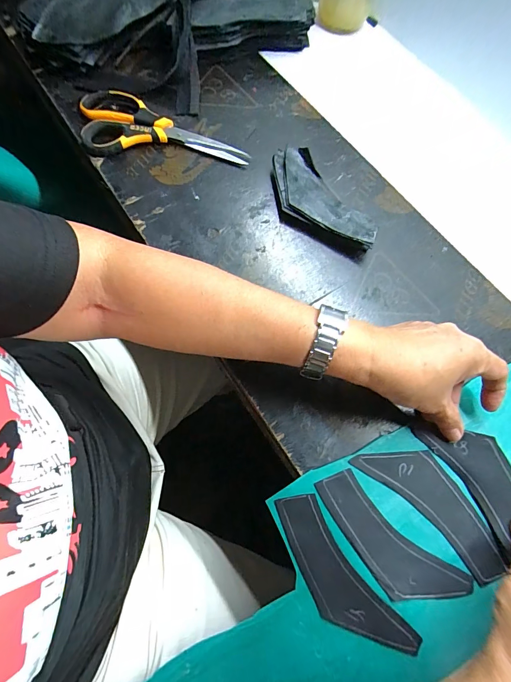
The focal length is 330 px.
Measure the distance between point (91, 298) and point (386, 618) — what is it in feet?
1.07

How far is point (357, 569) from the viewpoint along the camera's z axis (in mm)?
264

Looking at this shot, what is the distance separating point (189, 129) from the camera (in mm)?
397

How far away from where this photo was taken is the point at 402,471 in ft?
0.94

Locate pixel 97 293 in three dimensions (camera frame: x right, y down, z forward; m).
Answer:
(-0.114, -0.034, 0.239)

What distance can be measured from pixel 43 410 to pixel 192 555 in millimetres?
256

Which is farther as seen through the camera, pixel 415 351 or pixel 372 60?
pixel 372 60

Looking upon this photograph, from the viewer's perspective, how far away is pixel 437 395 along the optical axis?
9.70 inches

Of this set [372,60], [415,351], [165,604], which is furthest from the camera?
[372,60]

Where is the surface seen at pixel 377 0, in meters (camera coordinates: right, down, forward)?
(0.153, -0.428, 0.418)

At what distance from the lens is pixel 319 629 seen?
269mm

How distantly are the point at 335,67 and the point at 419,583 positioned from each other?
2.086 ft

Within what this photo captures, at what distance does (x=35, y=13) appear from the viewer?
0.42 metres

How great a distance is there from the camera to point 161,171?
381mm

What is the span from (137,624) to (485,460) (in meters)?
0.37

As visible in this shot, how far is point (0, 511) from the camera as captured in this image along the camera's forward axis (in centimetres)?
18.7

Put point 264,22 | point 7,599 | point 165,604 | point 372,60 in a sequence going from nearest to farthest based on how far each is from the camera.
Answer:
point 7,599
point 165,604
point 264,22
point 372,60

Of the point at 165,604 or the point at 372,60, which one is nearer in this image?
the point at 165,604

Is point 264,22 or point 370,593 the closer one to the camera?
point 370,593

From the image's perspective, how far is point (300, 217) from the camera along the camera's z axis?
1.160ft

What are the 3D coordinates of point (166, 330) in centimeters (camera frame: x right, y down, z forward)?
(-6.6, -0.8, 24.9)

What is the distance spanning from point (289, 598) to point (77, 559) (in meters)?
0.17

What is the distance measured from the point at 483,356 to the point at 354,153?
0.28 metres
